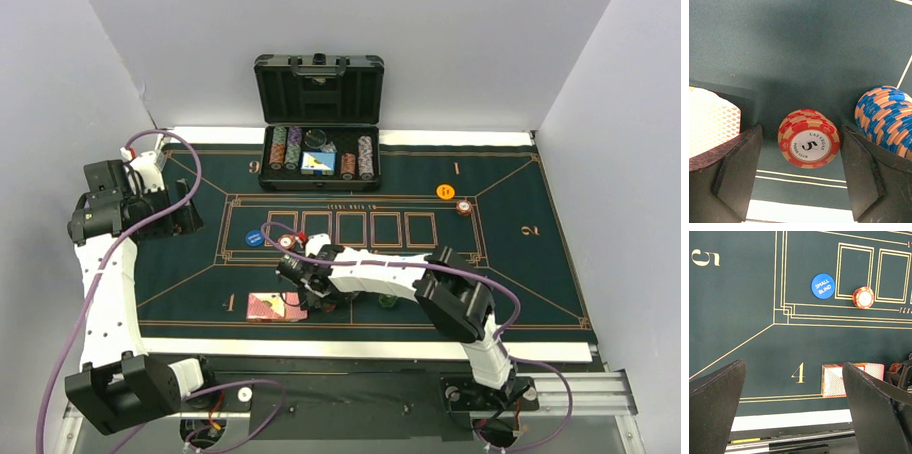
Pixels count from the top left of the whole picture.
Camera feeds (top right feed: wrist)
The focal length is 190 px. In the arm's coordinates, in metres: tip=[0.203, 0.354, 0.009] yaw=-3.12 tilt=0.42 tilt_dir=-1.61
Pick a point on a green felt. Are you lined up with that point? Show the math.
Green felt: at (795, 41)
Spot straight below the gripper: (800, 128)
Offset right in the picture ≈ -0.003 m
Offset up in the picture ≈ 0.065 m
Picture right, in the arm's axes = (cos(yaw), sin(yaw)) = (cos(-3.12), sin(-3.12)) = (-1.000, -0.022)
Picture up, in the arm's axes = (-sin(yaw), cos(yaw)) = (0.022, -1.000)
Move = offset right × picture right + offset up × picture up = -0.003 × (-1.000, -0.022) + 0.065 × (0.022, -1.000) = (0.004, -0.065) m
Goal = tip + move = (0.203, 0.354) + (0.004, -0.065) = (0.207, 0.289) m
Length of the move = √(0.004² + (-0.065)²) = 0.065 m
Lined up (within 0.02 m)? 0.065 ≥ 0.02, so no
